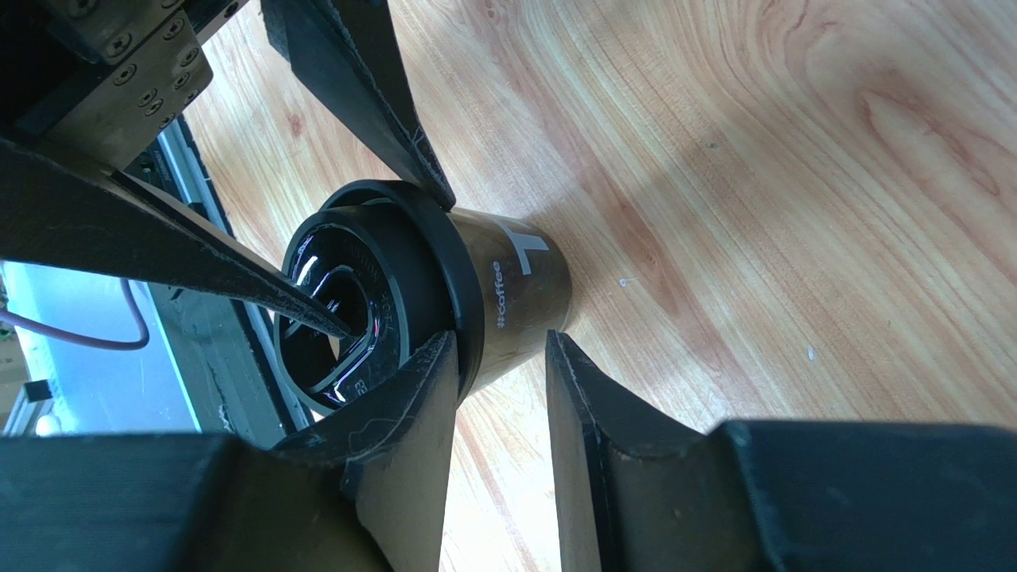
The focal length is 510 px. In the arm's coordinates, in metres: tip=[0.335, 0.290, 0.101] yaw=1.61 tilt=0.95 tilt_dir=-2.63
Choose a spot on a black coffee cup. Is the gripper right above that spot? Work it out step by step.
Black coffee cup: at (422, 271)
Where the gripper would land: (613, 309)
Error right in the image ≈ -0.017 m
Error up in the image ≈ 0.021 m
Image right, in the arm's axes = (cos(yaw), sin(yaw)) = (cos(1.61), sin(1.61)) = (-0.039, 0.999)
Image up, in the arm's axes = (-sin(yaw), cos(yaw)) = (-0.999, -0.039)
Move = error right × image right + error up × image up = -0.017 × (-0.039, 0.999) + 0.021 × (-0.999, -0.039) = (-0.020, -0.018) m
New position = tip + move = (0.335, 0.290) + (-0.020, -0.018) = (0.315, 0.272) m
Length of the move = √((-0.020)² + (-0.018)²) = 0.027 m
Lined up (within 0.02 m)? 0.027 ≥ 0.02, so no
